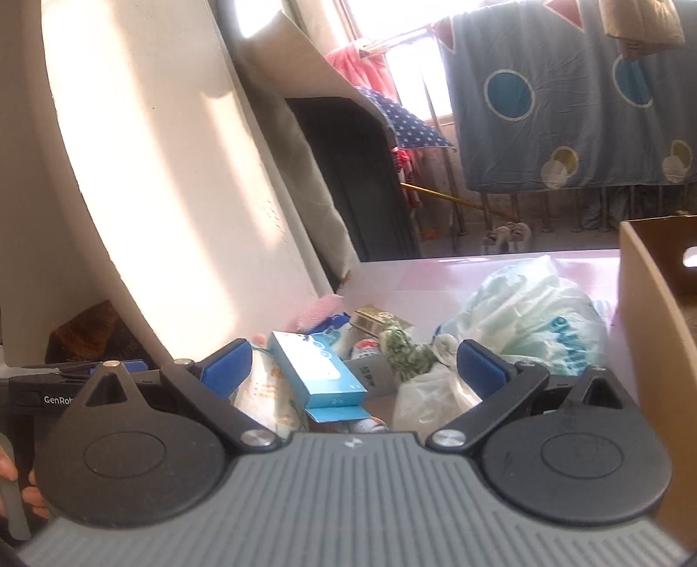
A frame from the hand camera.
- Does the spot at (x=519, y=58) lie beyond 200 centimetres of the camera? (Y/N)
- N.
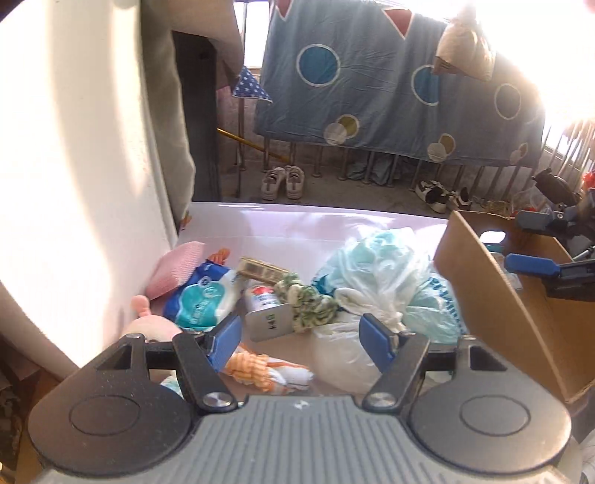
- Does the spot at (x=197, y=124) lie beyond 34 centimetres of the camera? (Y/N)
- Y.
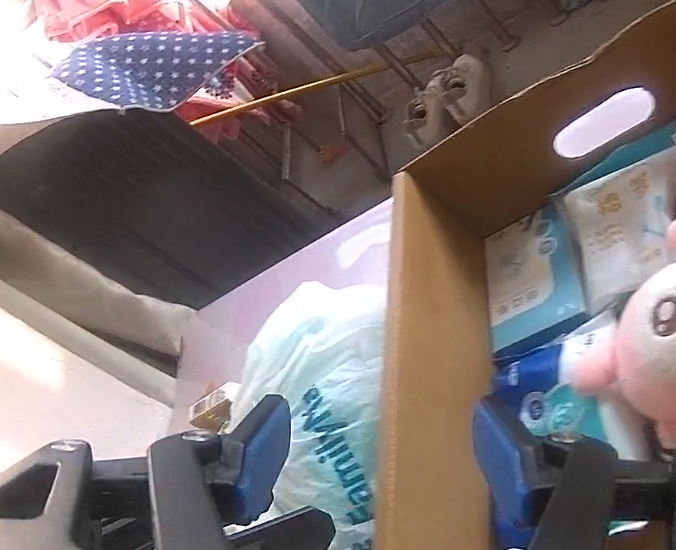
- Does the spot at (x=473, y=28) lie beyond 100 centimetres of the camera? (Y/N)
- Y.
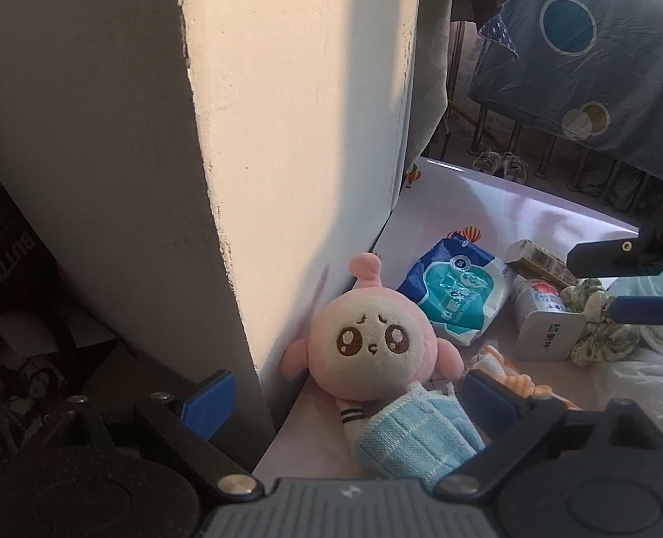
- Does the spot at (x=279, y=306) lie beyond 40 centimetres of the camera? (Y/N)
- N.
